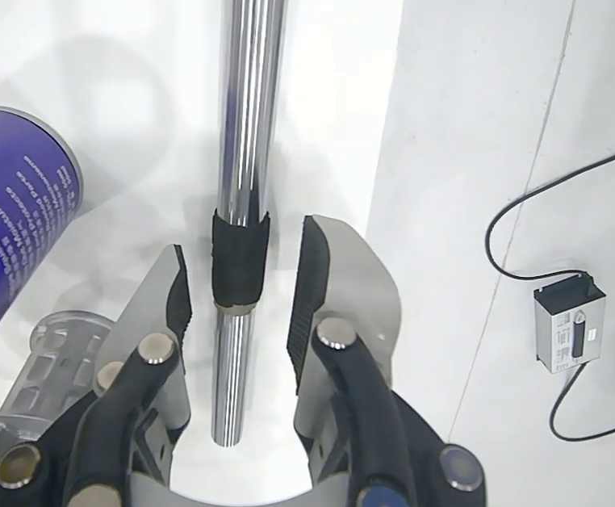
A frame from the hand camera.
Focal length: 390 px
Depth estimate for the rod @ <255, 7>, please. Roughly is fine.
3 in

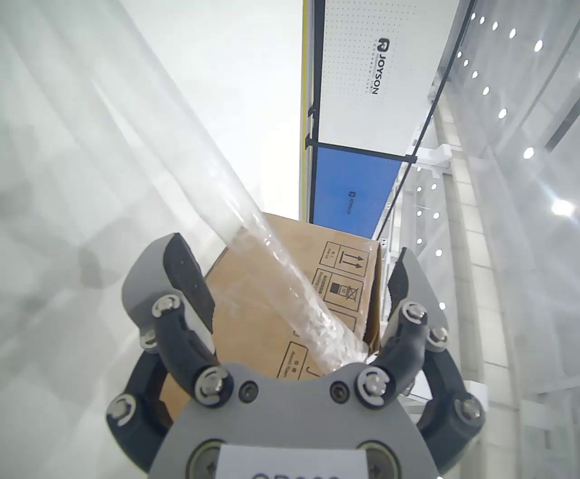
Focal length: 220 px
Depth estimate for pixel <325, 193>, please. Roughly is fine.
113 in

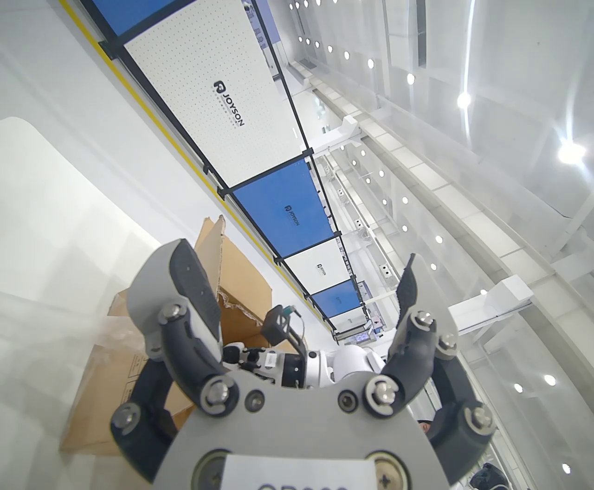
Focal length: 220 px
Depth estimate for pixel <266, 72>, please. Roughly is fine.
73 in

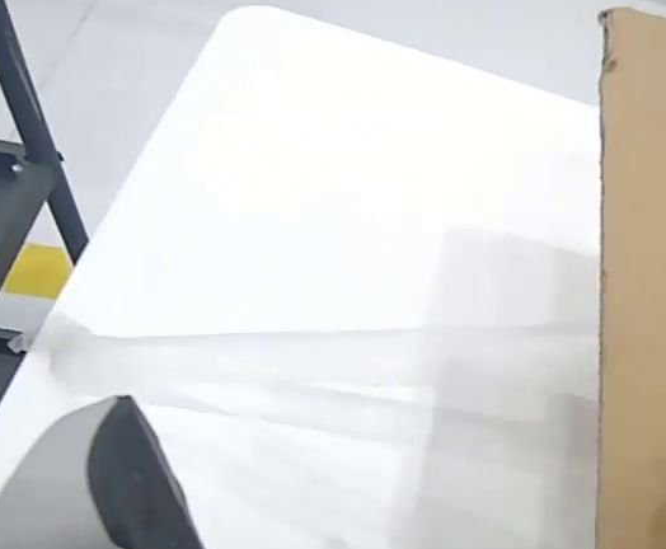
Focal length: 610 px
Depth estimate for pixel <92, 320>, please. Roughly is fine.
12 in

